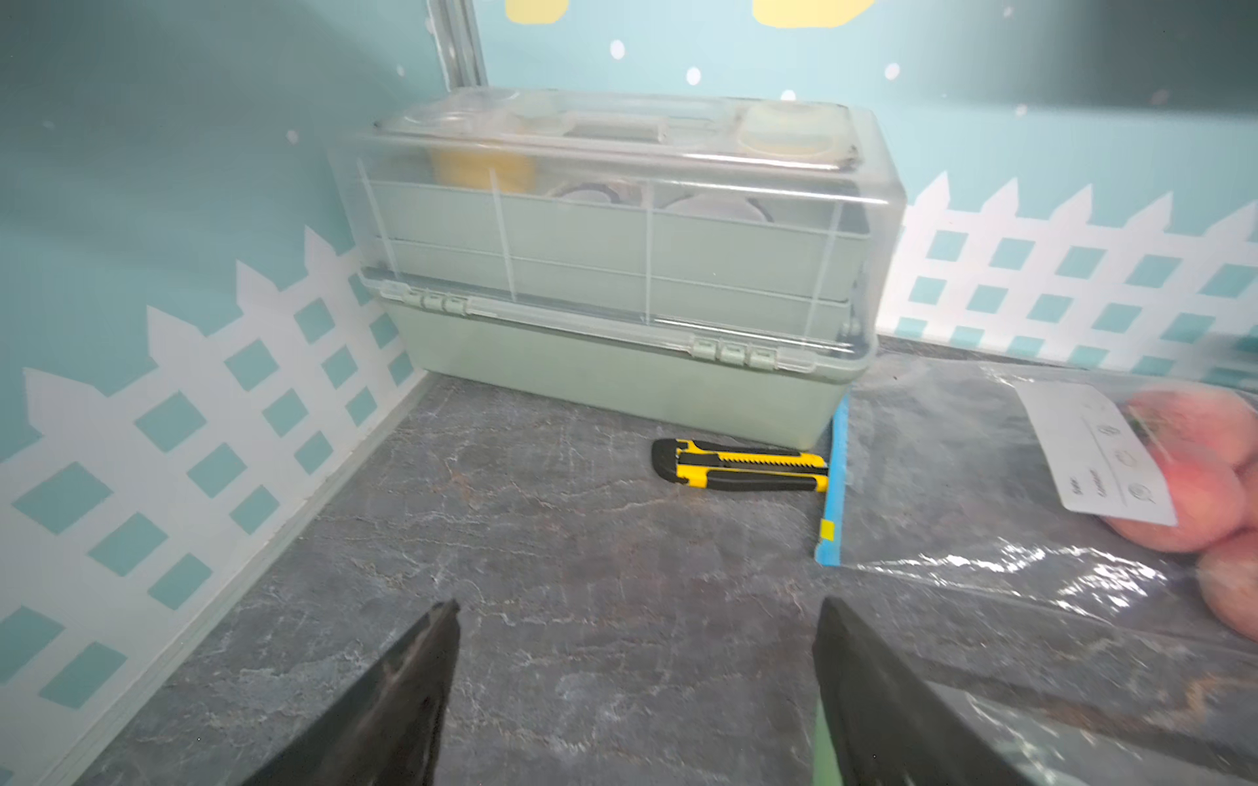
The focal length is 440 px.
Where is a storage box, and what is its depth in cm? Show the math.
Pixel: (635, 255)
Endpoints: (338, 182), (880, 289)
Apparent size = sqrt((880 - 338)**2 + (289 - 182)**2) = 552 px
Actual size ~ 39.0 cm
Distance from the camera = focal length * actual size / apparent size = 440 * 39.0 / 552 = 31.1 cm
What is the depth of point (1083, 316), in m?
0.469
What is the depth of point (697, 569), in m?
0.310
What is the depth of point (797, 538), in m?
0.326
